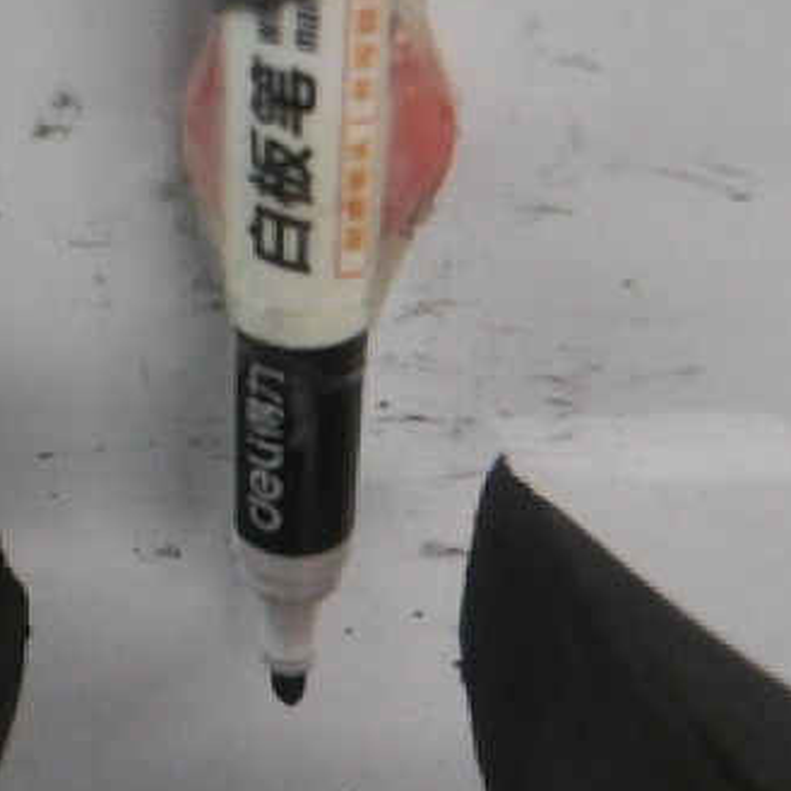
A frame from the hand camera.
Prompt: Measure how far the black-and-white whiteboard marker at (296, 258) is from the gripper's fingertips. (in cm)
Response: 3.8

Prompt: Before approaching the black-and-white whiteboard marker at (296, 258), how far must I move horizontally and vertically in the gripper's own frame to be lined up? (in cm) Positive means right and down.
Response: (0.5, -3.5)

